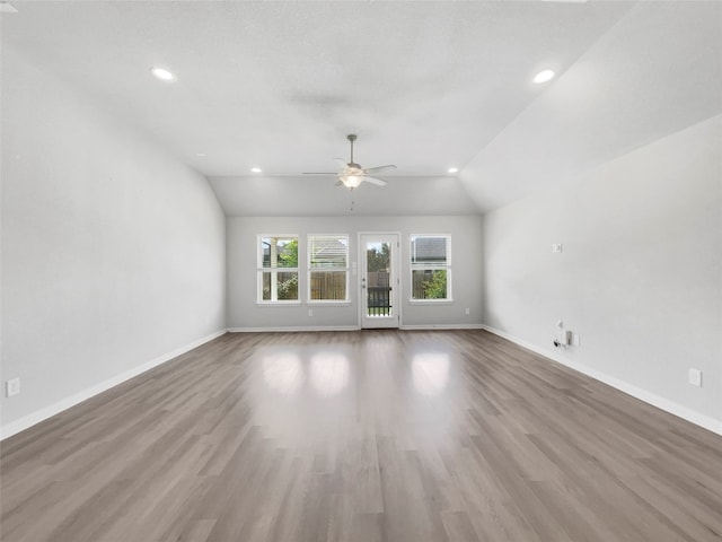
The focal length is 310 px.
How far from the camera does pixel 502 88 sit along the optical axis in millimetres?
2896

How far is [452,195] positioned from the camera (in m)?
6.17

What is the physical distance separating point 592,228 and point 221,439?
14.1 feet

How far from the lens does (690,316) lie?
2.58m

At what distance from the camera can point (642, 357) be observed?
3.00 metres

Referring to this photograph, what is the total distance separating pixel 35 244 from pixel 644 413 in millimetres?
5265

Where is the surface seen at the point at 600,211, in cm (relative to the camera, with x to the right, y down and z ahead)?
(268, -66, 351)

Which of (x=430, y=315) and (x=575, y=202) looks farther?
(x=430, y=315)

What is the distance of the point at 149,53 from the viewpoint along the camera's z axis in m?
2.43

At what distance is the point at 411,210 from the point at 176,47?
192 inches

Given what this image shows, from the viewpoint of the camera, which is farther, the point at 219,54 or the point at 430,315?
the point at 430,315

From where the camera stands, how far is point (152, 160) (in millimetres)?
4047

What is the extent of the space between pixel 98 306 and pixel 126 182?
1440 mm

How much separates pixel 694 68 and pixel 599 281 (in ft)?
6.78

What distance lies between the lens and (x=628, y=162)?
124 inches

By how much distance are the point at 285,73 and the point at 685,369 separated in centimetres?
417

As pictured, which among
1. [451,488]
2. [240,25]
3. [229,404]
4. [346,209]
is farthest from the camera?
[346,209]

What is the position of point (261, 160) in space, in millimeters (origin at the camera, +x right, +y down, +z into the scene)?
(-1515, -1670, 4762)

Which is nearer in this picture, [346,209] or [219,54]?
[219,54]

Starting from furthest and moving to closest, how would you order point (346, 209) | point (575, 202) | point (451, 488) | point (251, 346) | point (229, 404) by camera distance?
point (346, 209), point (251, 346), point (575, 202), point (229, 404), point (451, 488)

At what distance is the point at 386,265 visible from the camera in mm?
6875

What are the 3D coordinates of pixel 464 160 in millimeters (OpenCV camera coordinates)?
(1605, -1711, 4879)

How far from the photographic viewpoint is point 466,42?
90.2 inches
